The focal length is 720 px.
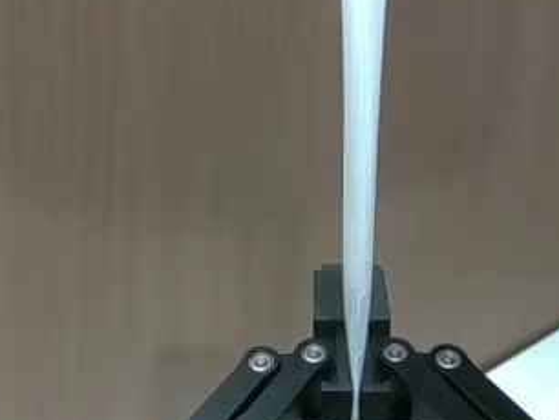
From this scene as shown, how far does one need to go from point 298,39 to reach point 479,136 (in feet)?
0.56

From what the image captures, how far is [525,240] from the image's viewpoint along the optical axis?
0.53 metres

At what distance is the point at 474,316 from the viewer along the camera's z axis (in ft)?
1.72

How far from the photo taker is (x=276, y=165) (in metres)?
0.34

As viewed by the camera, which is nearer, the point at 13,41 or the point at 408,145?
the point at 13,41

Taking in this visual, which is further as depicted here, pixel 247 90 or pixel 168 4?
pixel 247 90

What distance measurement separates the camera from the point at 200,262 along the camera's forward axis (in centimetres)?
33.5

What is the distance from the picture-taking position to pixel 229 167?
1.066ft

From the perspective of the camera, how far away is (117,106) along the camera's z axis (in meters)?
0.28

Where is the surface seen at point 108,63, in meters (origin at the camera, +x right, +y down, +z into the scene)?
(-0.064, -0.055, 0.270)

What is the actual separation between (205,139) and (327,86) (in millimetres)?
71

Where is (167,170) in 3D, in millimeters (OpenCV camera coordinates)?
(-47, -17, 304)

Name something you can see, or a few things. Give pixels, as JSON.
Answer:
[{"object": "straw", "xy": [360, 355]}]

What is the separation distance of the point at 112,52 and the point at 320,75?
10.9 cm

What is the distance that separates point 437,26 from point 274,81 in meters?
0.11

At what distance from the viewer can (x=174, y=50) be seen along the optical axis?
0.29 m

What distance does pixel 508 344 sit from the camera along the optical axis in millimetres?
577

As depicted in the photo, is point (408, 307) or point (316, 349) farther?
point (408, 307)
